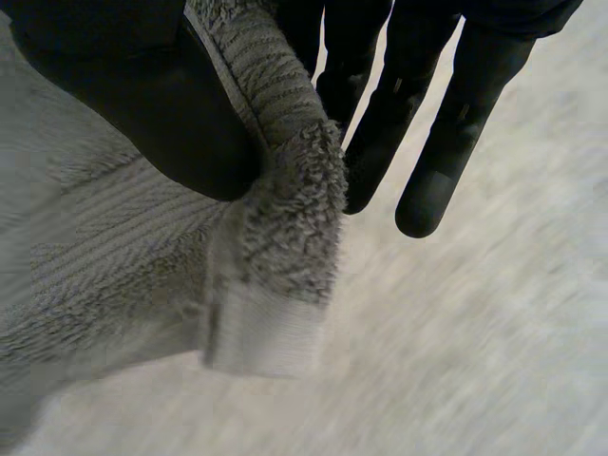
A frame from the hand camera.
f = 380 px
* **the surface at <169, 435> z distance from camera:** 49.2 cm
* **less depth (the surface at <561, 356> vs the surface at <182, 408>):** the surface at <182, 408>
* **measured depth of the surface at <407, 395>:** 54.7 cm
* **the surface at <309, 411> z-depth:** 52.3 cm
